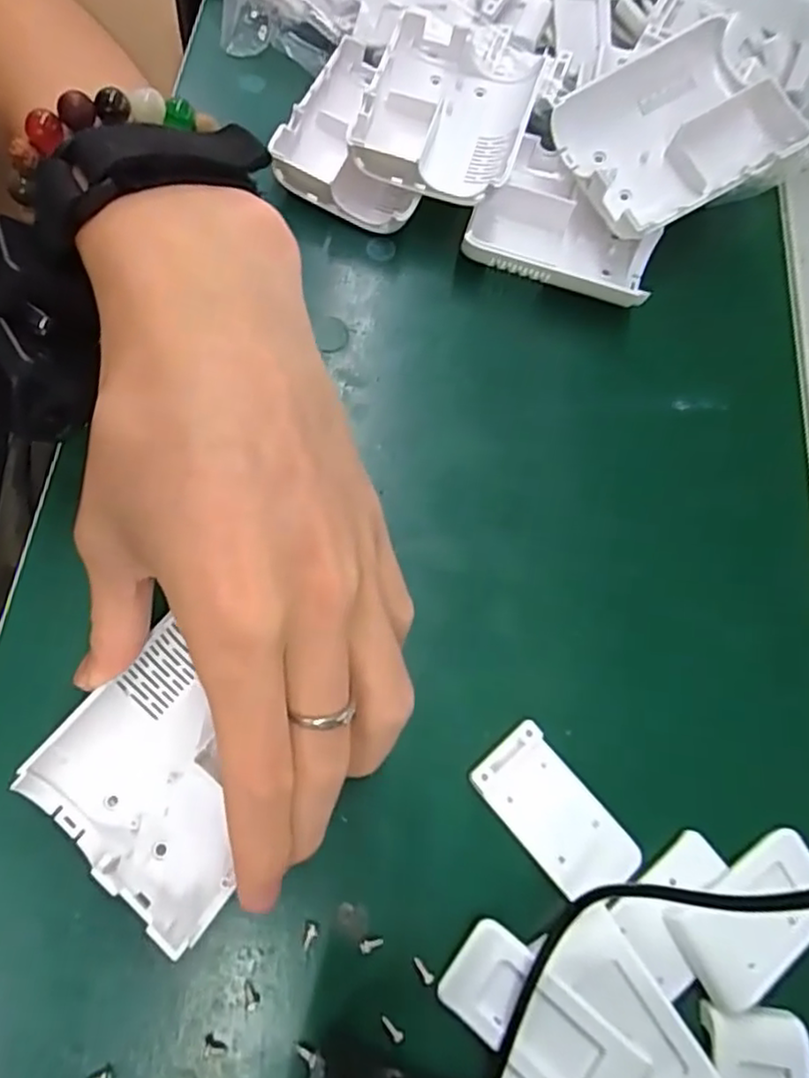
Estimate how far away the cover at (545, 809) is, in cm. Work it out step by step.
Endpoints: (504, 739), (626, 882)
Physical size: about 6.1 cm
Size in the image = sqrt((626 - 504)^2 + (882 - 739)^2) = 188 px
Focal length: about 670 px
Distance = focal length * physical size / size in the image = 670 * 6.1 / 188 = 21.7 cm
